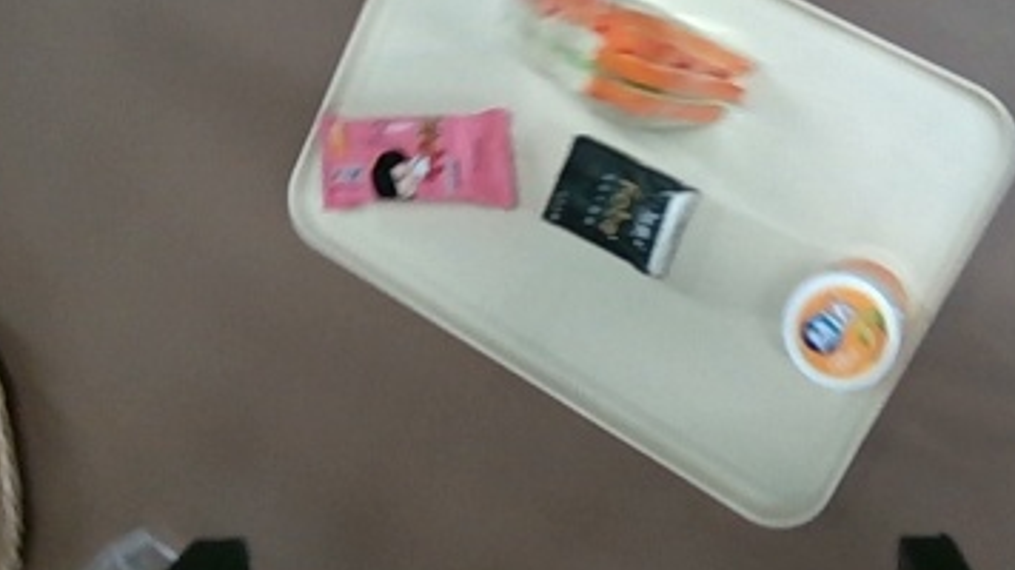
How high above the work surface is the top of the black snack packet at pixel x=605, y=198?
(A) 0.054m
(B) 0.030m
B
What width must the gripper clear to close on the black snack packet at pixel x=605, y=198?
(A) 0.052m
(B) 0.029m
A
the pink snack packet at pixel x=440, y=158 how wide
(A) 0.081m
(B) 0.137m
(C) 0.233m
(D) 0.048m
D
